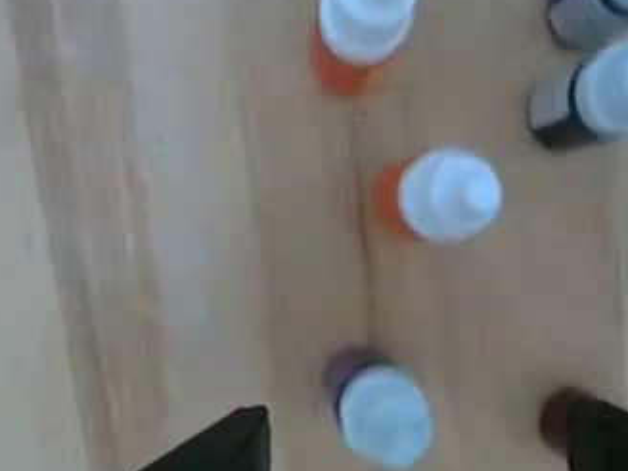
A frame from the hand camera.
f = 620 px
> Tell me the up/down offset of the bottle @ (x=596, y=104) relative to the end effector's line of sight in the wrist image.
up: 2.0 inches
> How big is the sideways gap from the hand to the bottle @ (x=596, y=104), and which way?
right: 1.5 inches
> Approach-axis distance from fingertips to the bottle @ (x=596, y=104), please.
1.4 inches
